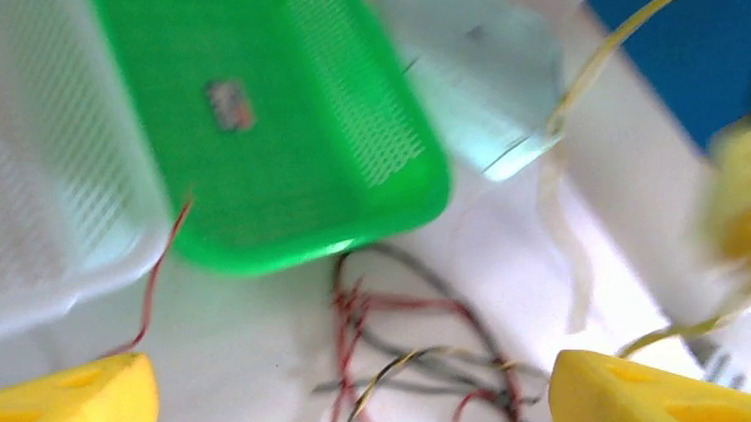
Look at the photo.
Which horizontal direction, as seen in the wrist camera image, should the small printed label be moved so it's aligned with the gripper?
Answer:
right
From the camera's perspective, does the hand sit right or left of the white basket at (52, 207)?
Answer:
right
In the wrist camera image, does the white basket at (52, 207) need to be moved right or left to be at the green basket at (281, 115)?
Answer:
right
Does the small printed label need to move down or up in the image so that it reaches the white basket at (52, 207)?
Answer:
down
